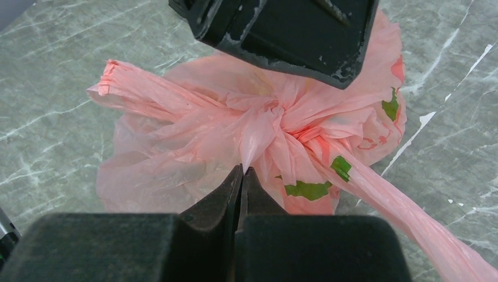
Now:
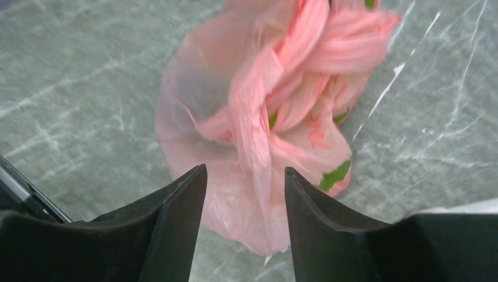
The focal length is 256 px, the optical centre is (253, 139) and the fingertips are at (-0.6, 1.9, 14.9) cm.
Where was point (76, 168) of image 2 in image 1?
[53, 209]
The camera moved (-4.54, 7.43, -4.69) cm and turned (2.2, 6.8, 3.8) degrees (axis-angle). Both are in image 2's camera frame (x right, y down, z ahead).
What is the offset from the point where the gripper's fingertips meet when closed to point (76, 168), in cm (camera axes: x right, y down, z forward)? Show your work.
Match in image 1: (53, 209)
Lens distortion: small
Corrected for the turn = (53, 209) rotated by (-2.2, -6.8, -3.8) degrees = (2, 244)
Parallax in y = 244 − 168 = 76 px
Pixels from centre = 244 − 139 = 105 px
Depth = (focal length × move down − pixels from centre × move ahead) / parallax = (256 × 7.43 − 105 × (-4.69)) / 76 = (1902.08 − (-492.45)) / 76 = 2394.53 / 76 = 31.5 cm
Right of the camera ≈ -22.2 cm
Down from the camera ≈ 3.6 cm
From the fingertips = (right, down, depth) − fingertips = (-22.2, 3.6, 31.5) − (-0.6, 1.9, 14.9) = (-21.6, 1.7, 16.6) cm
Between the fingers? no
